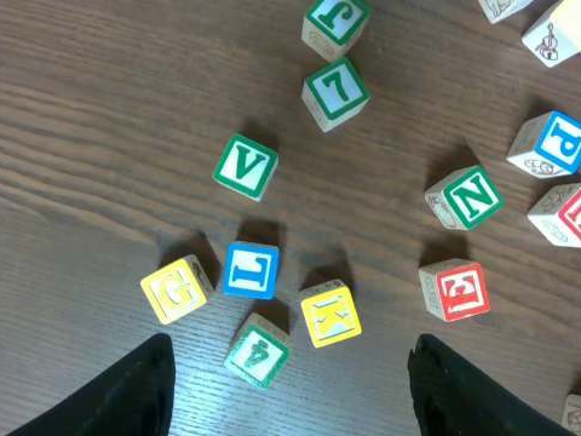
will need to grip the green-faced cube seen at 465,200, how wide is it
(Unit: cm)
Roughly 3.8 centimetres
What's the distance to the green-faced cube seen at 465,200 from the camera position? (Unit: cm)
Roughly 23.7 centimetres
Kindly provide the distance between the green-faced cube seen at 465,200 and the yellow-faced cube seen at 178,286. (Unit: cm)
Roughly 17.9 centimetres
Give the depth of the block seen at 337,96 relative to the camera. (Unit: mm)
Roughly 235 millimetres
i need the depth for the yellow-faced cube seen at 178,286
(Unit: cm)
Roughly 23.1 centimetres
